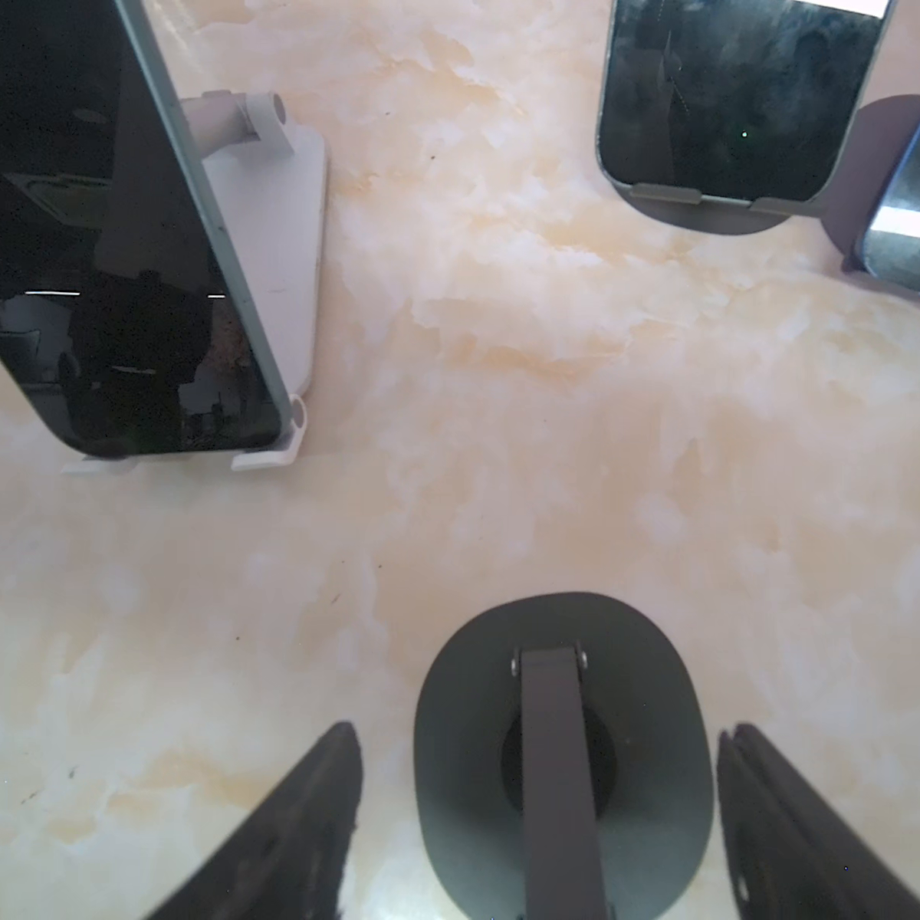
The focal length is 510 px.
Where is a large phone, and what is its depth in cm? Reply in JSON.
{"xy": [733, 84], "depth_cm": 14.1}
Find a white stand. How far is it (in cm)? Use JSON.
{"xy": [262, 151], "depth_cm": 19.8}
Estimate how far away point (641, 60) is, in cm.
14.2
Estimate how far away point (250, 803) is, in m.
0.15
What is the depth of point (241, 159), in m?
0.20
